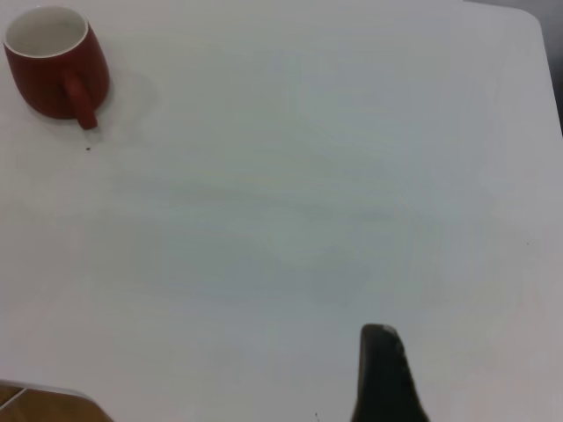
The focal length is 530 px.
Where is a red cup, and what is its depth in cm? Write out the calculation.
Pixel: (51, 47)
Edges: (16, 85), (102, 54)
Span in pixels = sqrt((102 - 16)^2 + (85 - 54)^2) = 91 px
True span ≈ 9.0 cm
Depth = focal length * true span / span in pixels = 530 * 9.0 / 91 = 52.4 cm
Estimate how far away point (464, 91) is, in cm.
62.9
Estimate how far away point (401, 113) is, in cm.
60.8
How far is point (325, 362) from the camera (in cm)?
46.5
